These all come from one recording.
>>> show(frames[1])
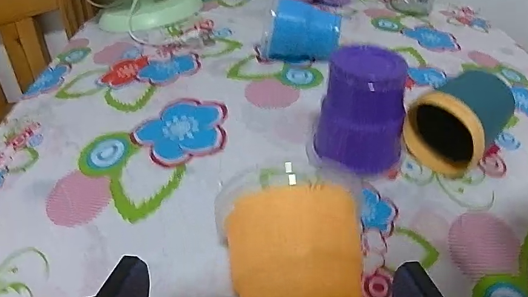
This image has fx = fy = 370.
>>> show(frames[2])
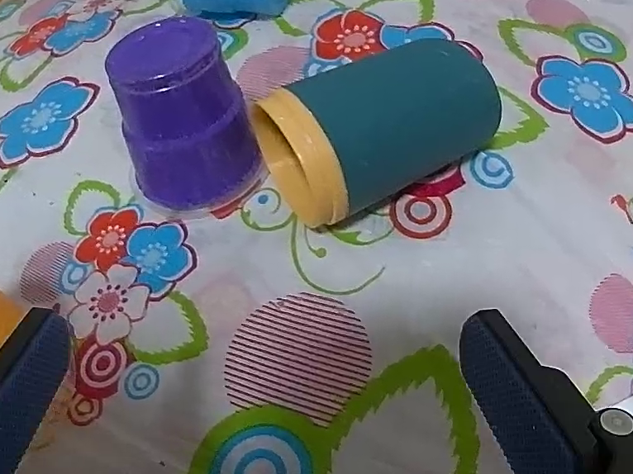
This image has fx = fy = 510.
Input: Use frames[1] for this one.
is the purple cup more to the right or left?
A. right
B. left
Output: A
